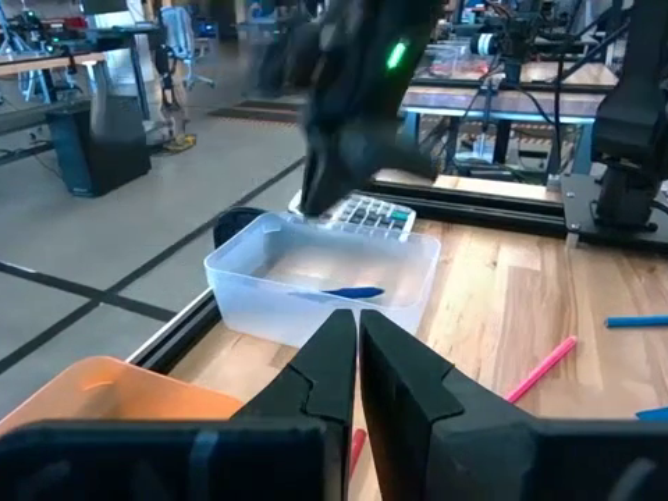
The surface at (27, 24) sits 327.1cm from the camera.
The camera's distance to the surface at (220, 267) comes out to 39.5cm.
For the surface at (613, 150) versus the surface at (337, 45), closer to the camera is the surface at (337, 45).
The camera is separated from the surface at (99, 340) by 168.3cm.
Checking the surface at (17, 138) against the surface at (583, 228), the one with less depth is the surface at (583, 228).
